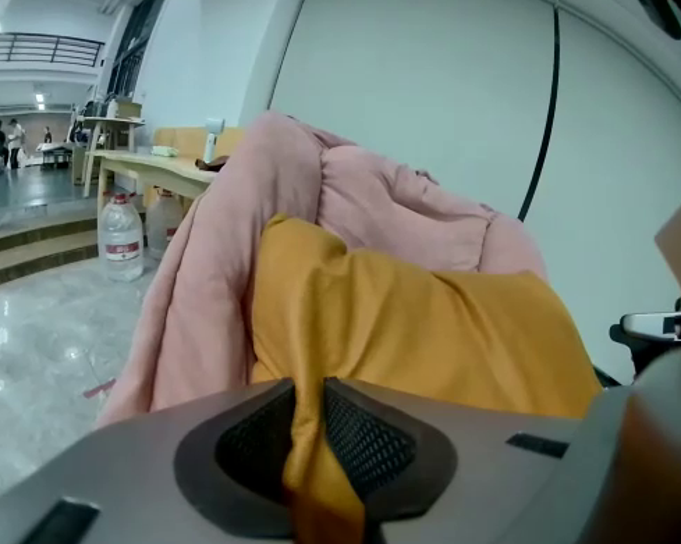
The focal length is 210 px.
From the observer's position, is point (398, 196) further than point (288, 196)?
Yes

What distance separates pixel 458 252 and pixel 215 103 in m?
1.84

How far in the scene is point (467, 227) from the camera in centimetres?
38.2

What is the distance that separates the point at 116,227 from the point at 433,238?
55.10 inches

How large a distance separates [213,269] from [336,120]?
1.39m

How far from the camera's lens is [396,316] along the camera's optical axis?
145mm

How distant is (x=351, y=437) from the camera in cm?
8.2

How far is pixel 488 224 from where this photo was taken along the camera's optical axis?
0.43 m

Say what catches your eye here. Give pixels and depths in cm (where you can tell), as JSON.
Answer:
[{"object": "large water jug", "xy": [121, 235]}, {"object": "pillow", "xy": [421, 320], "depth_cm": 15.2}]

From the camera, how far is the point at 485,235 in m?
0.43

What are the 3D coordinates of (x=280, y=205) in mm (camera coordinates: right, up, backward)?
(-68, 78, -229)

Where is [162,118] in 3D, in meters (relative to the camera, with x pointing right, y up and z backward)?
(-1.705, 1.574, -1.365)

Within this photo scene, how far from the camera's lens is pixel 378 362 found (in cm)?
12.9

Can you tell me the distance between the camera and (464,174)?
1018 millimetres

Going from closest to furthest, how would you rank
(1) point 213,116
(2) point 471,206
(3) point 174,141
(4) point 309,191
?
1. (4) point 309,191
2. (2) point 471,206
3. (1) point 213,116
4. (3) point 174,141

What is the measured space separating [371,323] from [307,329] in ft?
0.14

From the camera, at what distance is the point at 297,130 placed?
0.29 metres

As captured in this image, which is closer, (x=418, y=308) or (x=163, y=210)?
(x=418, y=308)
